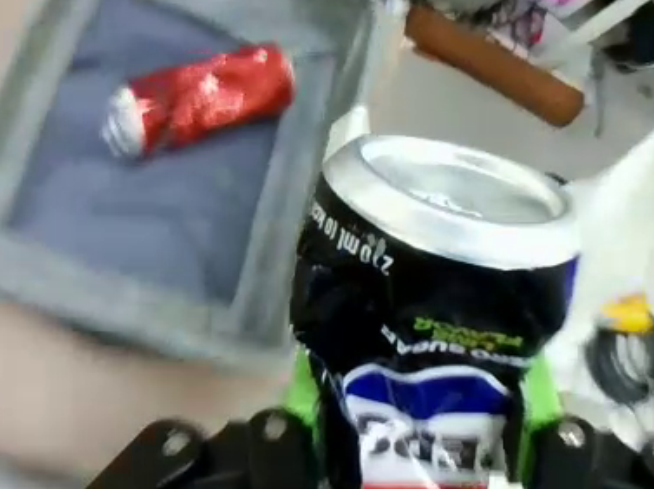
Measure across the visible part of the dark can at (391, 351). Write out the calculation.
Real size ≈ 4.5 cm
Endpoints: (292, 327), (524, 385)
Apparent size = √((524 − 292)² + (385 − 327)²) = 239 px
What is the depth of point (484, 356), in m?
0.108
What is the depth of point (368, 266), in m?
0.105
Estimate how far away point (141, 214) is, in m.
0.416
